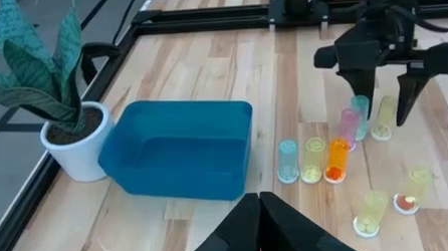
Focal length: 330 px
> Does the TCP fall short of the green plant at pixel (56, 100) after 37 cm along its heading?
no
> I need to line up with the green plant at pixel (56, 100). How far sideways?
21.2 cm to the left
